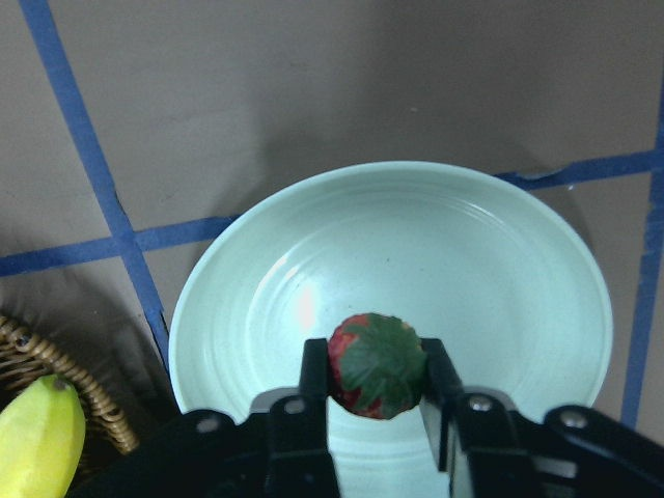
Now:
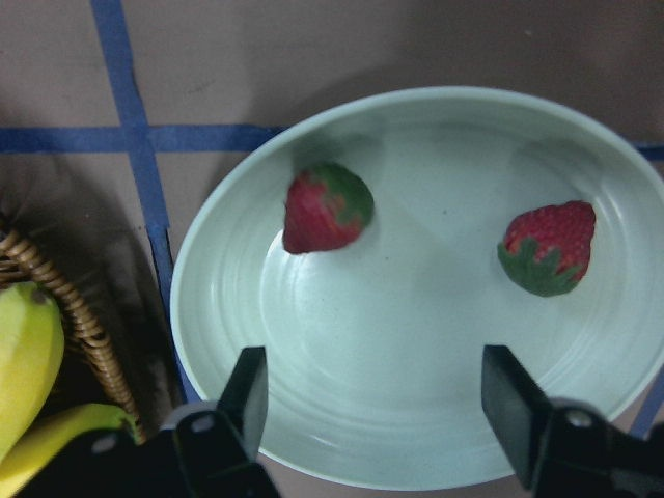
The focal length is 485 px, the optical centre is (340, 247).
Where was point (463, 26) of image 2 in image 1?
[364, 114]
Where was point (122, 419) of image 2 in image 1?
hidden
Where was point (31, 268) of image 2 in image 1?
[51, 362]
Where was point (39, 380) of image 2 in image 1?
[68, 456]
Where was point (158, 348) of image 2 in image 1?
[171, 419]
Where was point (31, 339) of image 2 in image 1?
[57, 421]
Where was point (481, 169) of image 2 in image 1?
[407, 220]
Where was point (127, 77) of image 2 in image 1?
[111, 197]
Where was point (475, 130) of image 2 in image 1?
[390, 191]
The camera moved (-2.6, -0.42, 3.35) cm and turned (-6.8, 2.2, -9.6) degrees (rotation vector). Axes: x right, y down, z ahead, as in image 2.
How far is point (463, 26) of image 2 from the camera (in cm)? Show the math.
Same point in image 1: (364, 114)
Lens distortion: small
Corrected for the turn = (364, 114) rotated by (6.8, -2.2, 9.6) degrees = (374, 55)
Shift in x = 374 − 463 = -89 px
Pixels from centre = 374 − 340 = 34 px
Depth = (focal length × move right − pixels from centre × move ahead) ÷ shift = (485 × (-2.6) − 34 × 3.35) ÷ (-89) = (-1261 − 113.9) ÷ (-89) = -1374.9 ÷ (-89) = 15.4 cm
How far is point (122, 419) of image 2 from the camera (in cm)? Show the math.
Same point in image 1: hidden, so can't triangulate
Depth ≈ 18.7 cm
